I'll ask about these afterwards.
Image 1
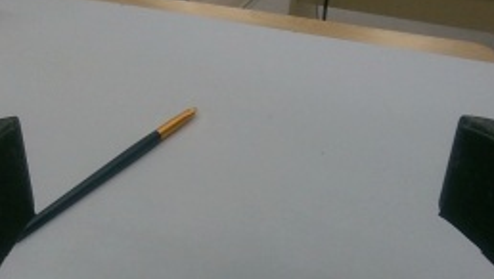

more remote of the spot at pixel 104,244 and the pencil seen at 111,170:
the pencil seen at 111,170
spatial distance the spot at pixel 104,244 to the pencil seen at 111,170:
5.3 cm
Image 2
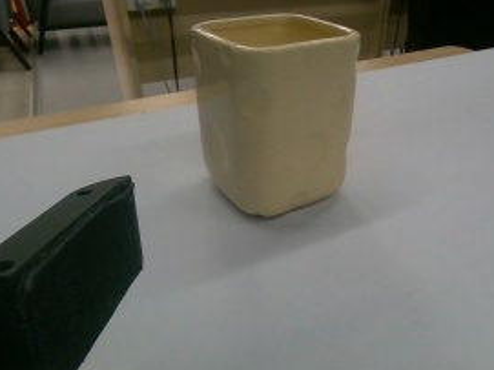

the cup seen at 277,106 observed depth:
21.1 cm
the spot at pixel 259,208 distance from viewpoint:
24.8 cm
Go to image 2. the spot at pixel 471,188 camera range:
27.3 cm
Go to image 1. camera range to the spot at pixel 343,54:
39.0 cm
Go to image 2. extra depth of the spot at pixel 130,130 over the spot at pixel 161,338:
19.6 cm
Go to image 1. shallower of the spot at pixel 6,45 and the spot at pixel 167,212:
the spot at pixel 167,212
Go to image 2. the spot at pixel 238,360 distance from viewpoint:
17.4 cm
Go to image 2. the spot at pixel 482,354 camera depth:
16.5 cm
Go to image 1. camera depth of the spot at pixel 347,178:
24.7 cm
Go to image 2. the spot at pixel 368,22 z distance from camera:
180.3 cm
